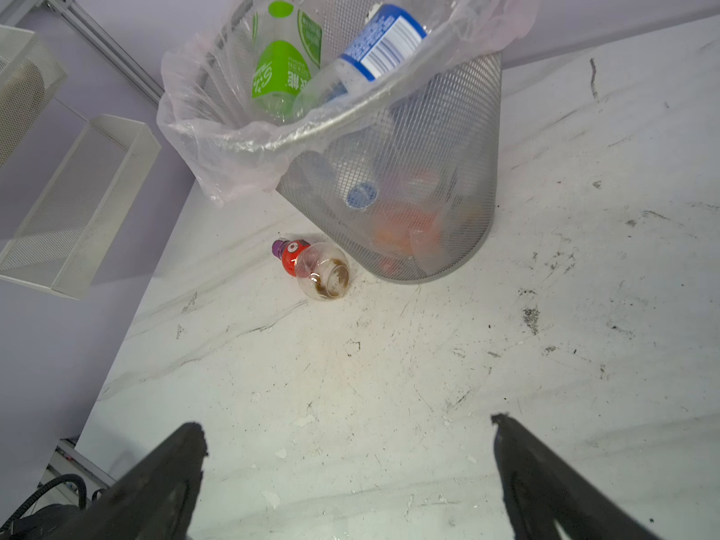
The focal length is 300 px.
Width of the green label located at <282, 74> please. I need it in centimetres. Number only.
4.8
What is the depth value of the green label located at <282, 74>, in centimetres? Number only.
27.8
